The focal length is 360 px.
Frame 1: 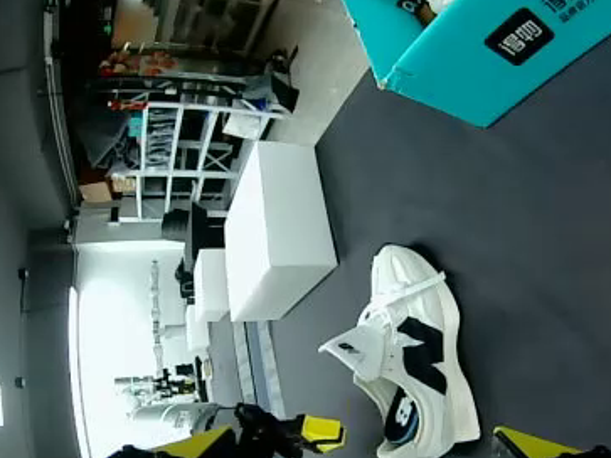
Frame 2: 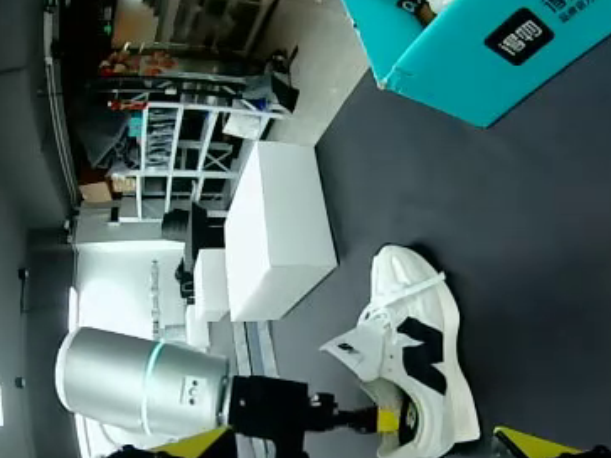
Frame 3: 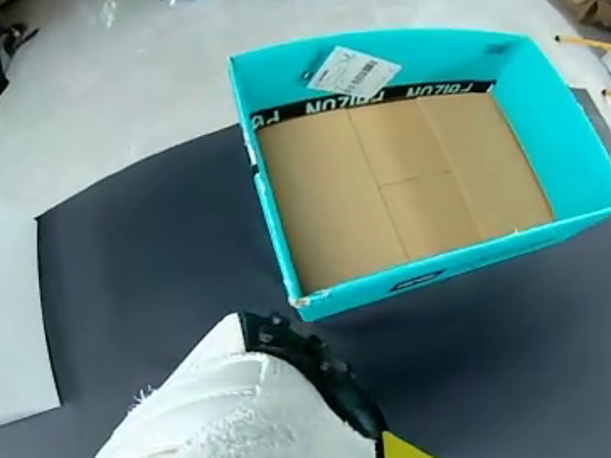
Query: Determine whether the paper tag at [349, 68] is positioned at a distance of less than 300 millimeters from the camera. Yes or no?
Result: No.
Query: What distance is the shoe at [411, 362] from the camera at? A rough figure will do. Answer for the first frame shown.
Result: 362 millimeters.
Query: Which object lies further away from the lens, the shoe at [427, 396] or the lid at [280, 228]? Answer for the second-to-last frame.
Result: The lid.
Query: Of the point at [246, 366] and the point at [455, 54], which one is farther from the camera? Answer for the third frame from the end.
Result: The point at [246, 366].
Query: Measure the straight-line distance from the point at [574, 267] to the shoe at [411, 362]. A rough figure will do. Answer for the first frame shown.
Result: 208 millimeters.
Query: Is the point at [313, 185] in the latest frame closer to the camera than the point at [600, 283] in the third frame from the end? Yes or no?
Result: No.
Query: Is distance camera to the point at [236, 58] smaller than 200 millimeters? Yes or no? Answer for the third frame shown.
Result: No.
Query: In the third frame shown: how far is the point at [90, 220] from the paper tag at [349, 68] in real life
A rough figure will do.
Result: 424 millimeters.
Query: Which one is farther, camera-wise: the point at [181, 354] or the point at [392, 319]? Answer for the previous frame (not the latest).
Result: The point at [392, 319].
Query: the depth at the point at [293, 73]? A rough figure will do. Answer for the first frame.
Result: 3439 millimeters.
